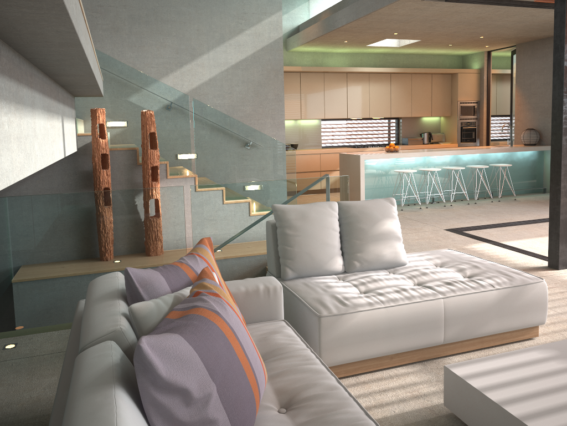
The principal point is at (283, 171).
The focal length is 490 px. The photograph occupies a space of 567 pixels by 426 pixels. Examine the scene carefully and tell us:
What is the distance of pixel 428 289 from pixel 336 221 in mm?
770

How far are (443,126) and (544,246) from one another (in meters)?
6.29

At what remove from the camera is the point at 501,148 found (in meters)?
8.91

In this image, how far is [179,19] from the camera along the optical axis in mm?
6909

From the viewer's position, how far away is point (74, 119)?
5.07 meters

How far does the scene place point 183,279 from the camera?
210 centimetres

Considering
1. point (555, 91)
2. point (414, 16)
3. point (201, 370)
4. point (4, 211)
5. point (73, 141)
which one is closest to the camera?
point (201, 370)

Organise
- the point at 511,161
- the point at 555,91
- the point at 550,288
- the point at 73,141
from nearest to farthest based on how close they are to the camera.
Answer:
1. the point at 550,288
2. the point at 555,91
3. the point at 73,141
4. the point at 511,161

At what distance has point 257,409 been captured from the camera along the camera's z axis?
5.22 feet

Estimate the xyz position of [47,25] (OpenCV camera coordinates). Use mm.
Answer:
(-812, -503, 1682)

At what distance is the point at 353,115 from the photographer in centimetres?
1040

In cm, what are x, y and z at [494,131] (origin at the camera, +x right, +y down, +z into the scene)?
(529, -101, 1229)

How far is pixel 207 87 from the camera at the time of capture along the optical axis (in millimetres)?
7117

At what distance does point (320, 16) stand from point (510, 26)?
129 inches

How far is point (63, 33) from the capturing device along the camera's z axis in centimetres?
183

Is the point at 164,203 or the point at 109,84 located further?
the point at 109,84

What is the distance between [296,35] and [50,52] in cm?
780

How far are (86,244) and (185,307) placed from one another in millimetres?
2176

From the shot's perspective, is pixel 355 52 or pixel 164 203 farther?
pixel 355 52

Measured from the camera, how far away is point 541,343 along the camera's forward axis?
309cm

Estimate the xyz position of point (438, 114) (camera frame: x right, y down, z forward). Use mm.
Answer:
(3519, -1296, 11086)

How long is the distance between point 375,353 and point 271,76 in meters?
5.33

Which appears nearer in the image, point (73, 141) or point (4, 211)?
point (4, 211)
